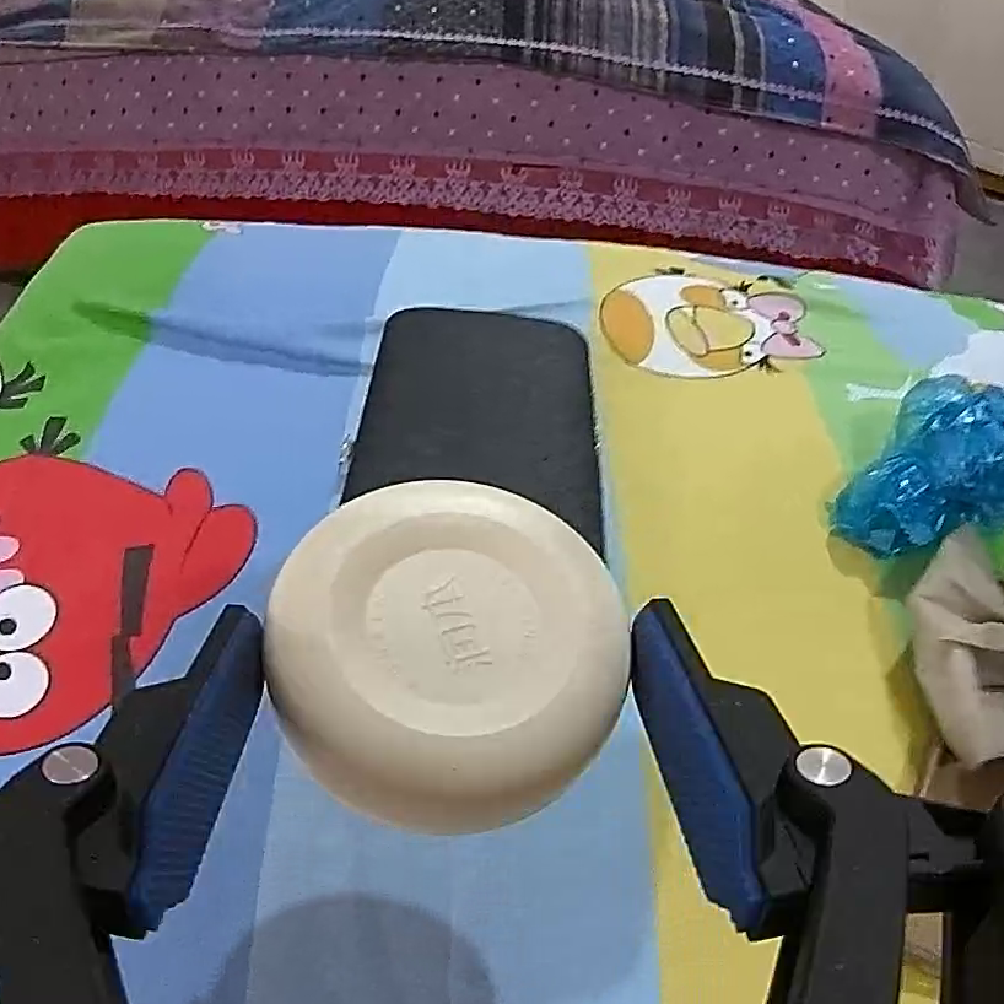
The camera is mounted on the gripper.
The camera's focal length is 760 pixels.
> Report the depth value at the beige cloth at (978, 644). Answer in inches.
7.0 inches
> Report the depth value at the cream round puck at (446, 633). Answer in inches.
4.2 inches
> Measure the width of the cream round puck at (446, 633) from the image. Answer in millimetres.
54 millimetres
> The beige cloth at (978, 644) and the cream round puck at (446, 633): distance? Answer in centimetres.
17.6 centimetres
